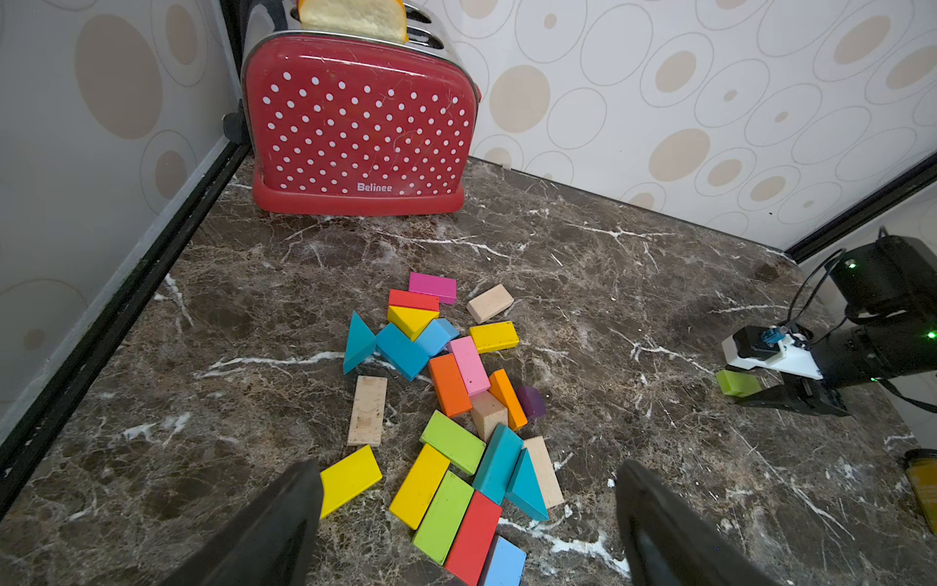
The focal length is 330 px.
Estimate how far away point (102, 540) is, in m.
0.23
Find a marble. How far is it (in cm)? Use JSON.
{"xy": [219, 397], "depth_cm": 29.9}
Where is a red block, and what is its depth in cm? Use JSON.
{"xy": [479, 521], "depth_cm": 29.2}
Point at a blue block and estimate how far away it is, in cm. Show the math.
Location: (405, 355)
Opposite edges: (380, 331), (421, 370)
Size in the image = sqrt((421 - 380)^2 + (370 - 331)^2) = 57 px
Actual size: about 6.0 cm
Distance from the camera = focal length * actual size / size in the image = 330 * 6.0 / 57 = 34.7 cm
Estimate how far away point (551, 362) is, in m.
0.42
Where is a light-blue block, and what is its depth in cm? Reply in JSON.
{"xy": [499, 460], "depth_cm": 31.7}
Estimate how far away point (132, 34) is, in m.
0.34
